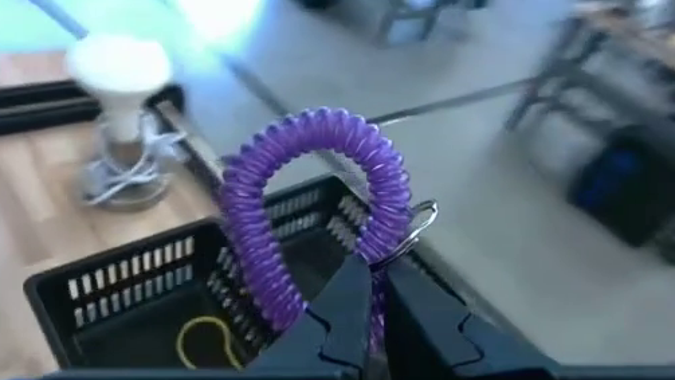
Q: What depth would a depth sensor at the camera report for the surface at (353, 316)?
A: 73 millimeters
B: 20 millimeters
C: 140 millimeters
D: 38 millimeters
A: A: 73 millimeters
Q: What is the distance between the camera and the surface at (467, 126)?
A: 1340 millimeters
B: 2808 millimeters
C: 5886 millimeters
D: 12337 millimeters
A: B: 2808 millimeters
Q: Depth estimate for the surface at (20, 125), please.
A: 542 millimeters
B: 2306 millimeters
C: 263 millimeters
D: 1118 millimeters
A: A: 542 millimeters
